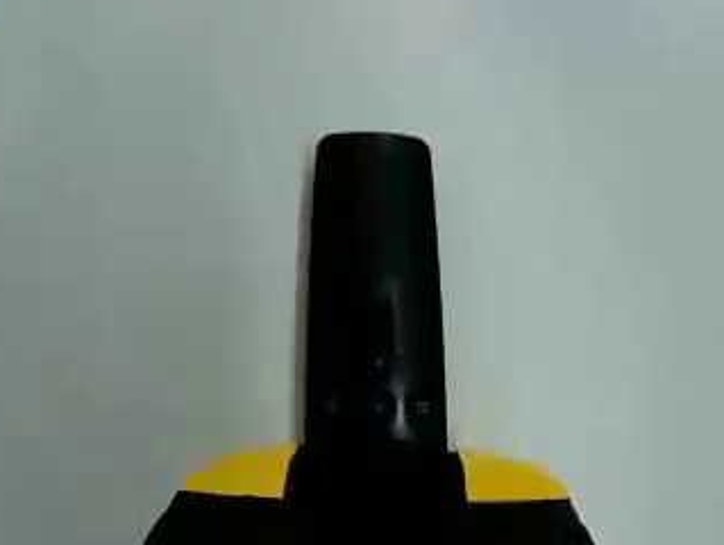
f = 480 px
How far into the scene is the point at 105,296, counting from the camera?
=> 6 inches.
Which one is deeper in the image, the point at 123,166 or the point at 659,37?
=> The point at 659,37.
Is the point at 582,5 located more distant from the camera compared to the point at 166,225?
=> Yep.
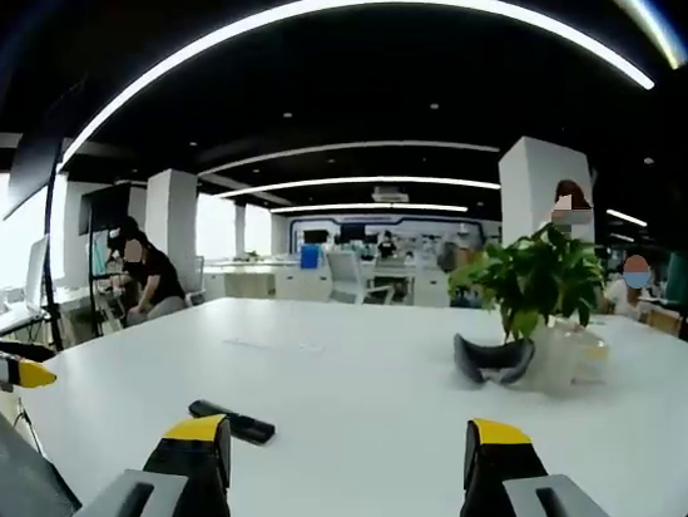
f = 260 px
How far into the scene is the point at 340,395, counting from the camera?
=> 16 inches.
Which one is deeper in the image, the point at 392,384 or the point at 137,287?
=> The point at 137,287.
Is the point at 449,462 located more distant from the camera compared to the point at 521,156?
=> Nope.
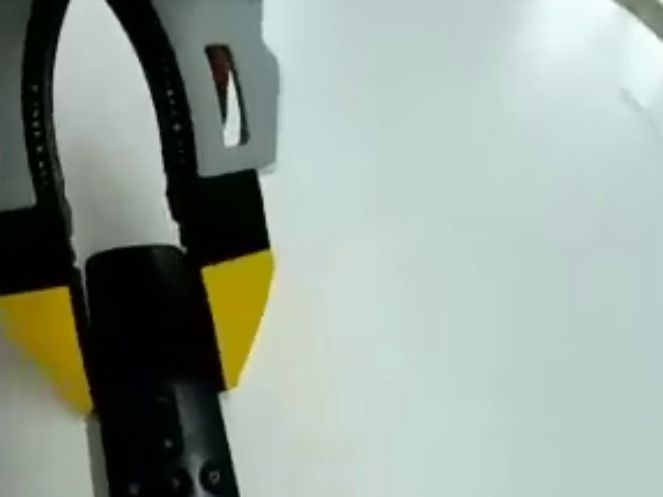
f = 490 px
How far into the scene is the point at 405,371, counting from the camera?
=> 7 inches.
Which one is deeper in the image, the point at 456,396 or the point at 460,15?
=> The point at 460,15.
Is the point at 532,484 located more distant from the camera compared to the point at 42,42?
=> Yep.
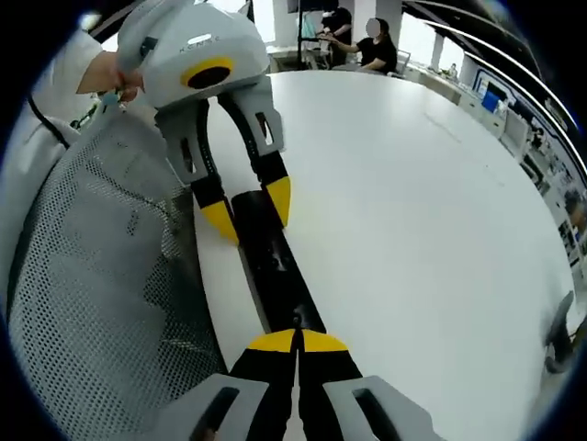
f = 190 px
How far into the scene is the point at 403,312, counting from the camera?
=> 5 inches.
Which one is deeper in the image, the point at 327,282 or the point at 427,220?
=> The point at 427,220.
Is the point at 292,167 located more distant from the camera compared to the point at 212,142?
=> Nope.
